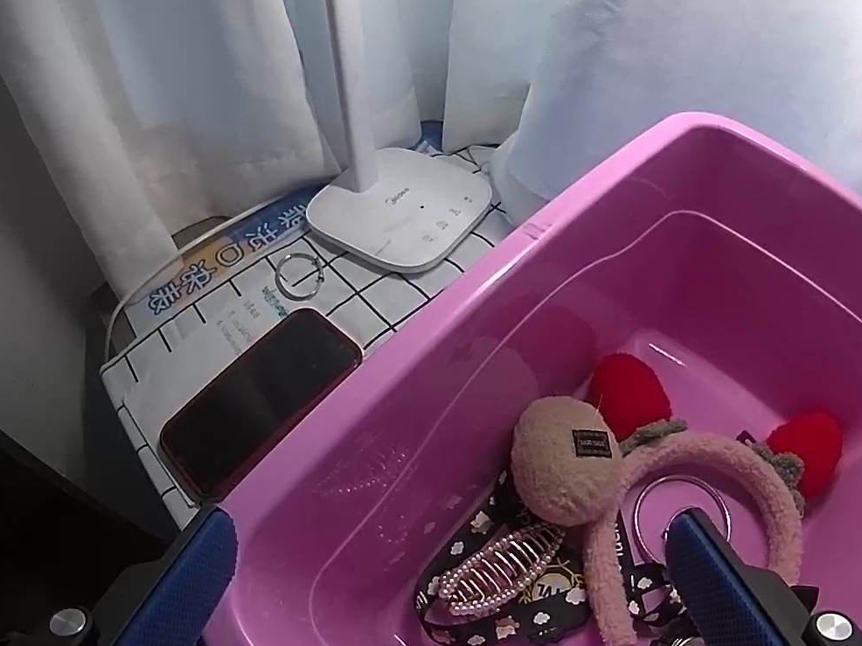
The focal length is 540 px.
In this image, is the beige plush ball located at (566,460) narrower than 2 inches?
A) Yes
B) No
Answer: B
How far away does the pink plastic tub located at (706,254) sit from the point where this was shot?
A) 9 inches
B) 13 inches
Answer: B
